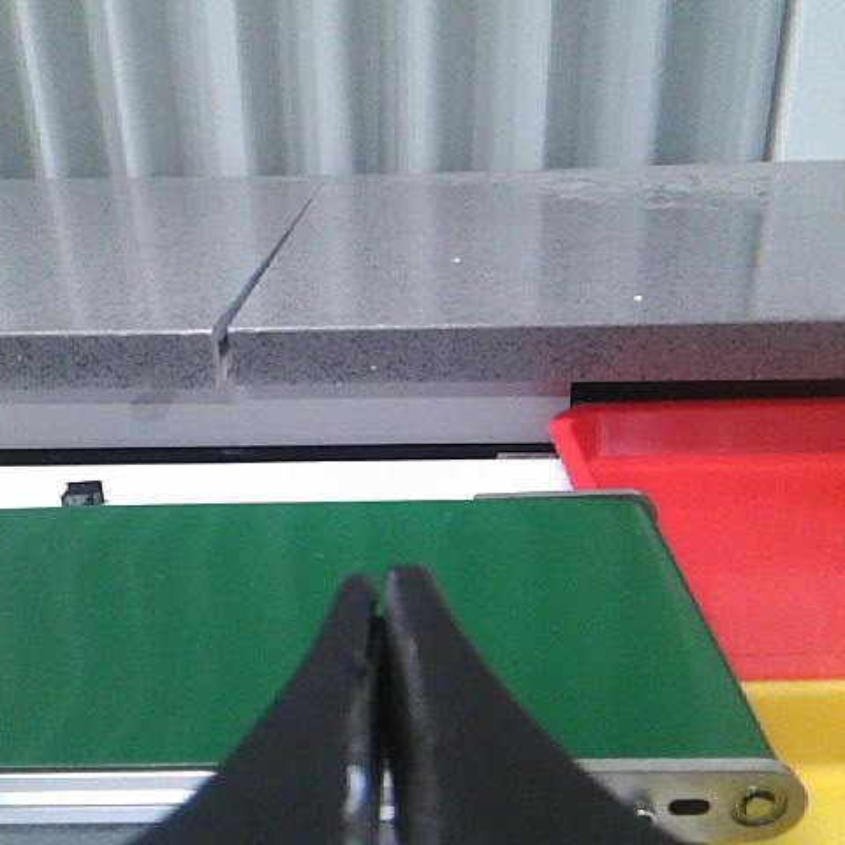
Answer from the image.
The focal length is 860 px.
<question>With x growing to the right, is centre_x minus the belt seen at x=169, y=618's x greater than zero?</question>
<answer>yes</answer>
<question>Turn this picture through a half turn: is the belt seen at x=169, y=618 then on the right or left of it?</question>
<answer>right</answer>
